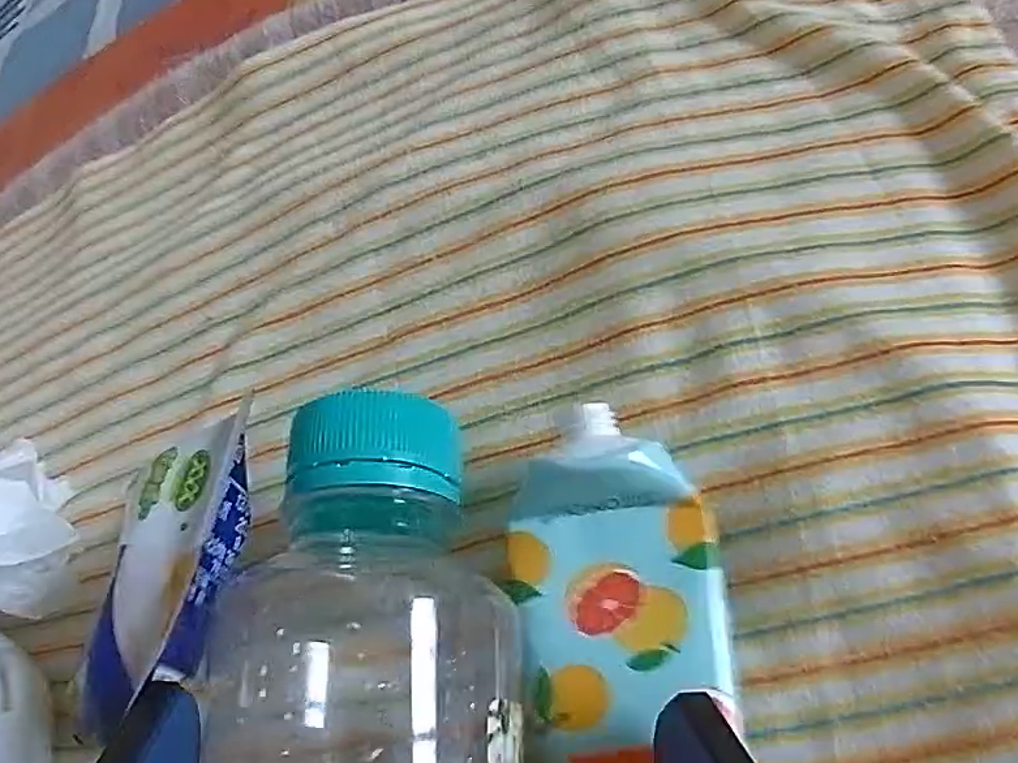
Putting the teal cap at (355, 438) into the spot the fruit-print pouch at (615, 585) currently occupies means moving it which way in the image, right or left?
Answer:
right
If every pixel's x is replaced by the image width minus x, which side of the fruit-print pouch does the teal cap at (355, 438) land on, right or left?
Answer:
right
